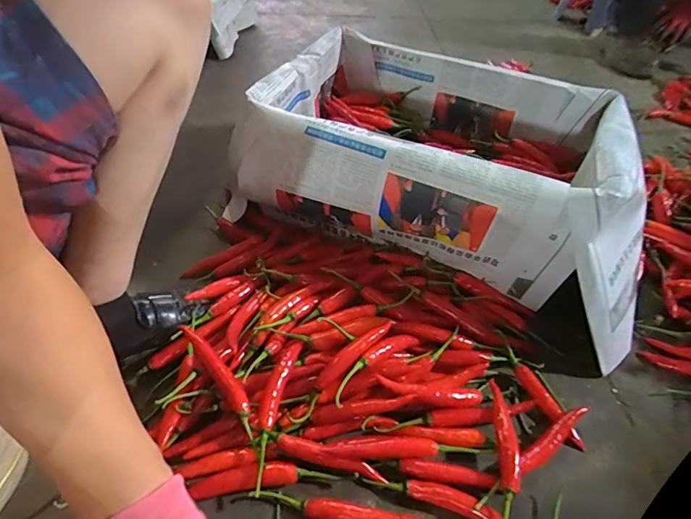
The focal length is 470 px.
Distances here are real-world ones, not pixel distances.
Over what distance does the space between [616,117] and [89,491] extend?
686mm

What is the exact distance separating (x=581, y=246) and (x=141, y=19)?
1.539 ft

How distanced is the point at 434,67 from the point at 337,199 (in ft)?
1.08

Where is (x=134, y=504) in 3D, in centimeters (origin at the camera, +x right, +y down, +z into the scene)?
(-13.8, 16.1, 30.6)

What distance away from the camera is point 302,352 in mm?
542

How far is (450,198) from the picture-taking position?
0.53 meters

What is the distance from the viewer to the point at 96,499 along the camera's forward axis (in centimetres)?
29.8

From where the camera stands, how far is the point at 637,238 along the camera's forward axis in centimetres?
58.9

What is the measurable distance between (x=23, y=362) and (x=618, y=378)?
0.64m

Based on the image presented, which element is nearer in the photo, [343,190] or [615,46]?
[343,190]

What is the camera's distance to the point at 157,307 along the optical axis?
0.55 metres

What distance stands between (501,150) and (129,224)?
0.57 m

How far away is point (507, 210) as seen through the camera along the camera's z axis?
20.14 inches

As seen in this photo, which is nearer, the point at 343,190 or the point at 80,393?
the point at 80,393

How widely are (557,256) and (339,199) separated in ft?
0.88

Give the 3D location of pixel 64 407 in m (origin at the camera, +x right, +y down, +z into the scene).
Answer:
(-0.179, 0.094, 0.298)

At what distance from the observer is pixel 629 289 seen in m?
0.58

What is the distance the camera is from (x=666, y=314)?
0.67 meters

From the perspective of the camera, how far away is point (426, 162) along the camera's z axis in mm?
532

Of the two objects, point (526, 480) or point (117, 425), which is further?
point (526, 480)

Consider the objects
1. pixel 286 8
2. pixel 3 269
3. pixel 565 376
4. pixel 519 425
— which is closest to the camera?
pixel 3 269

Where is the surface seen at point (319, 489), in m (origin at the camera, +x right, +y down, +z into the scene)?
(-0.027, 0.237, 0.482)

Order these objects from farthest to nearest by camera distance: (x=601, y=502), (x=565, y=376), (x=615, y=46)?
(x=615, y=46), (x=565, y=376), (x=601, y=502)
